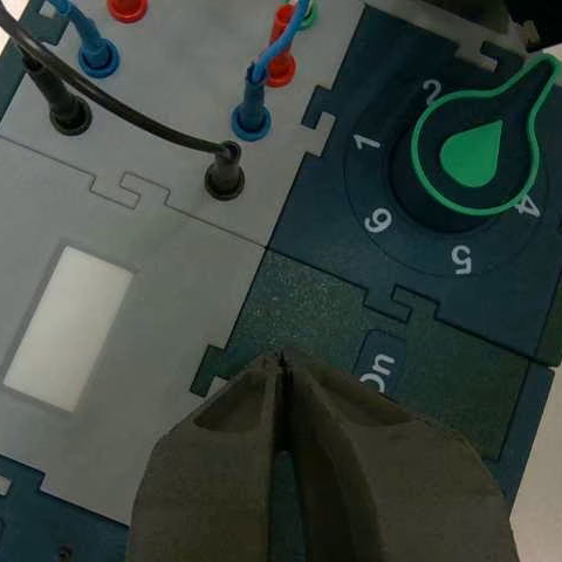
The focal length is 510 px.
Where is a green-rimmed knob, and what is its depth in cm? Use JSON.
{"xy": [472, 137], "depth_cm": 16.0}
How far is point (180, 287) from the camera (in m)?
0.168
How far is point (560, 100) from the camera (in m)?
0.186
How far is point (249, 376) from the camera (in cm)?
11.5
